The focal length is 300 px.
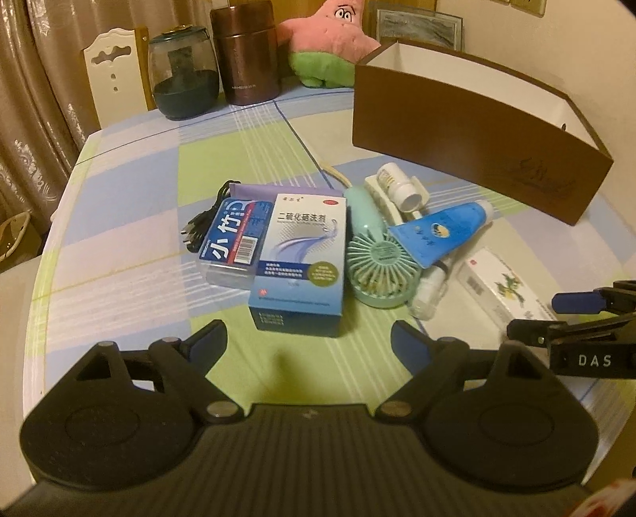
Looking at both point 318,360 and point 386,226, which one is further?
point 386,226

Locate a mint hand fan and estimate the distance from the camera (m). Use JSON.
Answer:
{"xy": [376, 262], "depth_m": 0.224}

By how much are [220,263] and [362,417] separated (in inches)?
7.62

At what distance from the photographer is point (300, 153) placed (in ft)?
1.23

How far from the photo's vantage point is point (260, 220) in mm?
257

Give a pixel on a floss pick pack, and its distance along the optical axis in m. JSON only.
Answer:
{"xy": [235, 242], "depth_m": 0.242}

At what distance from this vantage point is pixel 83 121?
1.01 m

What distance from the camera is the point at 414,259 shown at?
216mm

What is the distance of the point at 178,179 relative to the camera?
34.9cm

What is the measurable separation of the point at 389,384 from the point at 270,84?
1.635ft

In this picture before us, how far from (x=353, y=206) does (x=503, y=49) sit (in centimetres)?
54.7

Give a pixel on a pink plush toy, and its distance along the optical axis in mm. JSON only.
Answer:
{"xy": [329, 43], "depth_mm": 422}

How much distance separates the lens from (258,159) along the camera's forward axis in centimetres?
37.1

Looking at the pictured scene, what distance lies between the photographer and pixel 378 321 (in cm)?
22.9

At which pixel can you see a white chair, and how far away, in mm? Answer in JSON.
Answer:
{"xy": [115, 64], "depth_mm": 705}

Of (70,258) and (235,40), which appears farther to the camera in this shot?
(235,40)

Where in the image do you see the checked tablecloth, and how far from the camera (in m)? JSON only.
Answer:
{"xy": [139, 247], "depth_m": 0.280}

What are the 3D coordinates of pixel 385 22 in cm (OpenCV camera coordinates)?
(16.5, -50.0, 48.6)

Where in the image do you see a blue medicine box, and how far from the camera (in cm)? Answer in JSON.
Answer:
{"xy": [300, 254], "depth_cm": 22.3}

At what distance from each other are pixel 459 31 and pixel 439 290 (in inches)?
24.58

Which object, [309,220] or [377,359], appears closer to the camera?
[377,359]

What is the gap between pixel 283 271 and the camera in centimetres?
21.3

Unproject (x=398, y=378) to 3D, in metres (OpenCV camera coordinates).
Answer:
(0.065, 0.093, 0.199)
